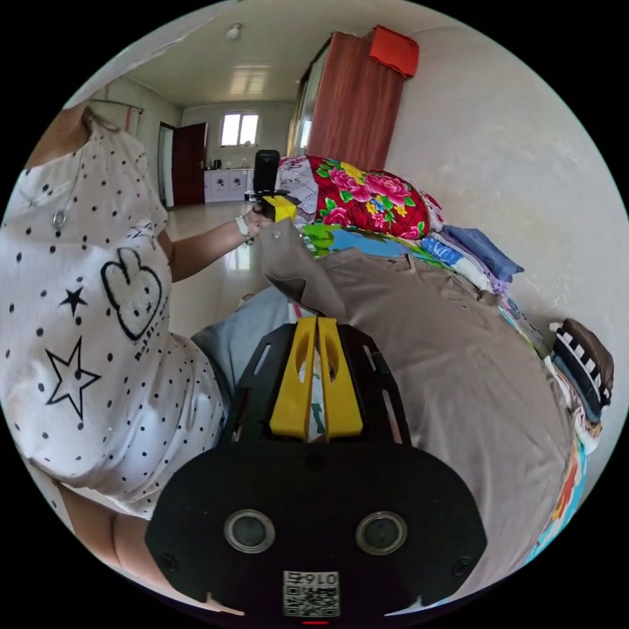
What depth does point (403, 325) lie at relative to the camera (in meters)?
0.343

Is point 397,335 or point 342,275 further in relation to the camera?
point 342,275

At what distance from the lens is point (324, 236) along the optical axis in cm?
66.4

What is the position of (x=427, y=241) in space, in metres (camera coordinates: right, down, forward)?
(0.576, -0.409, 0.803)

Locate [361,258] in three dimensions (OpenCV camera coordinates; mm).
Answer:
(138, -192, 544)

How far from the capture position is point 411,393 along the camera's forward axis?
0.232 m

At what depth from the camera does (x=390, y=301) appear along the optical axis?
39.9cm

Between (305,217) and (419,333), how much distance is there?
0.667m

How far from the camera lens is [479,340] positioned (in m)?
0.354

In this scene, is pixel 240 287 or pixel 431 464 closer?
pixel 431 464

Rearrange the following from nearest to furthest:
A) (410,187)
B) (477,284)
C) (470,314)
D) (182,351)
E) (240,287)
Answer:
(182,351) → (470,314) → (477,284) → (410,187) → (240,287)

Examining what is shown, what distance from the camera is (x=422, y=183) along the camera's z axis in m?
1.044

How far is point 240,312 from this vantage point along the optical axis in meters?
0.511

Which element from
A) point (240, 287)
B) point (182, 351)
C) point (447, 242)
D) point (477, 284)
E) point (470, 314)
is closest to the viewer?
point (182, 351)

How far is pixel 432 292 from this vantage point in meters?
0.482

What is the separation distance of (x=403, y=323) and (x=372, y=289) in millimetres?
116

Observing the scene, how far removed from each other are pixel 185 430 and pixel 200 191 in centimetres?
517.4

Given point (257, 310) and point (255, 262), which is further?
point (255, 262)

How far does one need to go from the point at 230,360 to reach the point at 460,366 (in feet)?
1.723

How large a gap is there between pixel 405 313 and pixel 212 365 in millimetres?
469

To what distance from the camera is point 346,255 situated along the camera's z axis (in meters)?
0.532

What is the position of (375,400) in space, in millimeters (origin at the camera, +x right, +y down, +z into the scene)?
(23, 32, 67)

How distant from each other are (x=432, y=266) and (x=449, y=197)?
2.569ft
